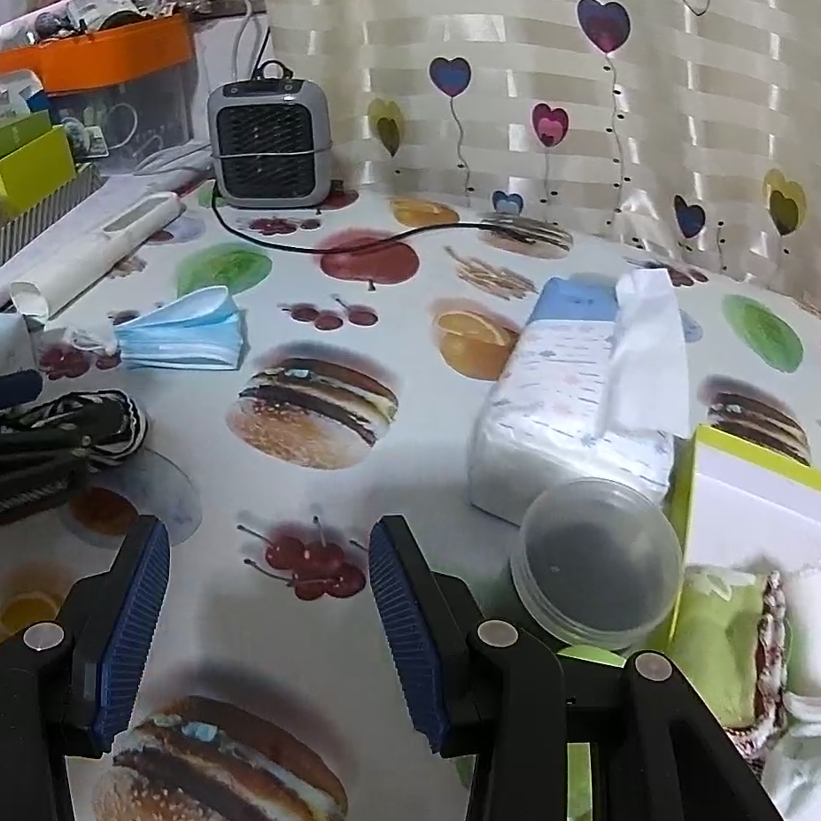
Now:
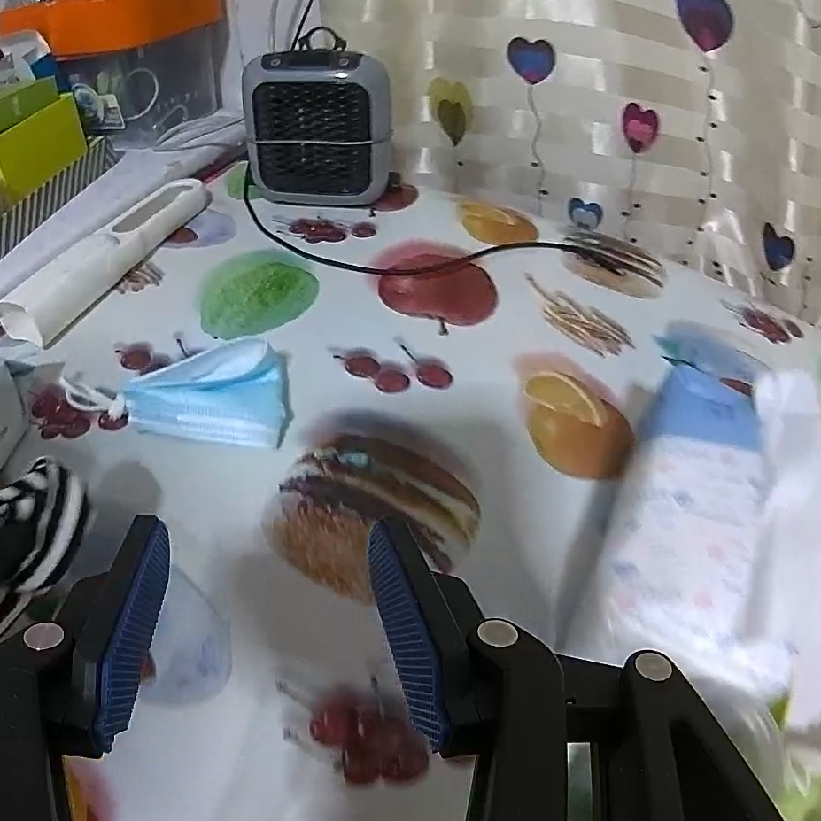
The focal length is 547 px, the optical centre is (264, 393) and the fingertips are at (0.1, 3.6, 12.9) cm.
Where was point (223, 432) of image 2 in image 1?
[194, 354]
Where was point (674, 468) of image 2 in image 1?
[540, 338]
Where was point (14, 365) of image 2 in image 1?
[30, 320]
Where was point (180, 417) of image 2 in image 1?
[161, 347]
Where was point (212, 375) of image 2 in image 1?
[186, 317]
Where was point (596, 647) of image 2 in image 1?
[487, 466]
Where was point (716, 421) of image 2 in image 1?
[577, 306]
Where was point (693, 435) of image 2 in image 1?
[557, 316]
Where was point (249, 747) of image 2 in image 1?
[214, 575]
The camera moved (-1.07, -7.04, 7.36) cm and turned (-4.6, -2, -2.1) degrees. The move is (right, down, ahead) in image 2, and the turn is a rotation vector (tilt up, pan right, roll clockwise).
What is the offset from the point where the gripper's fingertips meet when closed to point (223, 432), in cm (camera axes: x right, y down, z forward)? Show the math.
Match in image 1: (194, 354)
Lens distortion: small
With the camera's turn undone = (194, 354) rotated by (4.6, 2, 2.1) degrees = (215, 308)
Parallax in y = 308 − 432 = -124 px
Pixels from centre = 308 − 393 = -85 px
Depth = (focal length × move down − pixels from centre × move ahead) / parallax = (547 × (-7.04) − (-85) × 7.36) / (-124) = (-3850.88 − (-625.6)) / (-124) = -3225.28 / (-124) = 26.0 cm
Right of the camera = (x − centre x) × depth / focal length = (223 − 264) × 26.0 / 547 = -1.9 cm
Down from the camera = (y − centre y) × depth / focal length = (432 − 393) × 26.0 / 547 = 1.9 cm
From the fingertips = (right, down, depth) − fingertips = (-1.9, 1.9, 26.0) − (0.1, 3.6, 12.9) = (-2.0, -1.7, 13.1) cm
Between the fingers? no
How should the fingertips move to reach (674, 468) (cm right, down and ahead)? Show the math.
Match in image 1: (540, 338)
Lens distortion: too large to triangulate
Depth by eye ≈ 16.4 cm
Right of the camera ≈ 15.7 cm
Down from the camera ≈ 2.9 cm
From the fingertips = (right, down, depth) − fingertips = (15.7, 2.9, 16.4) − (0.1, 3.6, 12.9) = (15.6, -0.7, 3.5) cm
Between the fingers? no
